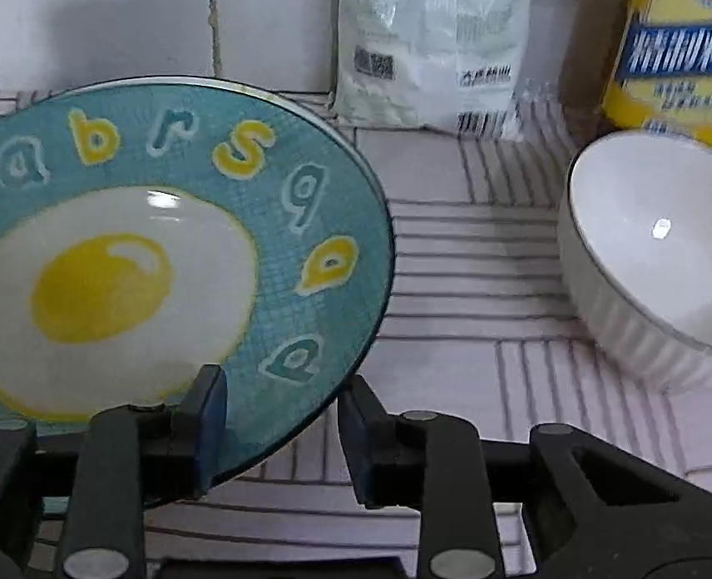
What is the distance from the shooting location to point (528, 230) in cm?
28.8

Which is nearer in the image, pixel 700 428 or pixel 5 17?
pixel 700 428

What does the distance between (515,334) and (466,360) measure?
0.085 feet

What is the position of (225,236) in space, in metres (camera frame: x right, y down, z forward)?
(-0.047, -0.019, 0.220)

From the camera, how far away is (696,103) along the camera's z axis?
0.27m

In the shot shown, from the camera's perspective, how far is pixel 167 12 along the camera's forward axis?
313 mm

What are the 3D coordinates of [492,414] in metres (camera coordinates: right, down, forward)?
(0.052, 0.047, 0.225)

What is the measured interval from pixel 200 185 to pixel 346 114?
4.86 inches

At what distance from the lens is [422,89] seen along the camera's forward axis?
290 mm

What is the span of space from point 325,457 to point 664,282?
167mm

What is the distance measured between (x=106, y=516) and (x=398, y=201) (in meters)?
0.24

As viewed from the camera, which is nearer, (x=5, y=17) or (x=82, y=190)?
(x=82, y=190)

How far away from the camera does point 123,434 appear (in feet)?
0.28

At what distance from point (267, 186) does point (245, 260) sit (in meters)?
0.03

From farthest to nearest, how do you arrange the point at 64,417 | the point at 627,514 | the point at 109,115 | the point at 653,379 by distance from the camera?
the point at 109,115 → the point at 653,379 → the point at 64,417 → the point at 627,514

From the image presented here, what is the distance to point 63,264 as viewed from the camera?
0.692 feet

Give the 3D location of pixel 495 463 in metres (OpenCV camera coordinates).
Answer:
(0.022, 0.027, 0.091)

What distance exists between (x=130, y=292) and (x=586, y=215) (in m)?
0.18

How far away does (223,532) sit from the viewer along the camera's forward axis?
189 mm

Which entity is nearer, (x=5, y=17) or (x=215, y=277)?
(x=215, y=277)

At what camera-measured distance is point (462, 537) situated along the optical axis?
6.6 cm

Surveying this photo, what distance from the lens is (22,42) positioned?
1.041 feet

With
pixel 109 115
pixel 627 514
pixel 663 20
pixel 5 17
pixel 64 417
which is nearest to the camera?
pixel 627 514
